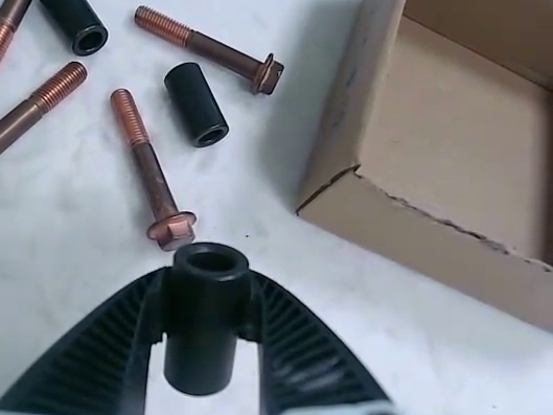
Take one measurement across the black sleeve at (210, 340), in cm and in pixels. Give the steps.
Real size: about 4.2 cm
Endpoints: (210, 243), (210, 394)
Apparent size = 394 - 243 = 151 px
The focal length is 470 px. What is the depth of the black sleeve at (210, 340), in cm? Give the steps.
Depth = focal length * real size / apparent size = 470 * 4.2 / 151 = 13.1 cm
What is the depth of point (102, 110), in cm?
20.9
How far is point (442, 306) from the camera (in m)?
0.217
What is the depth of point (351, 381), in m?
0.088
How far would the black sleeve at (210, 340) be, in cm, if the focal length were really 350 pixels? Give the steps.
Depth = focal length * real size / apparent size = 350 * 4.2 / 151 = 9.7 cm
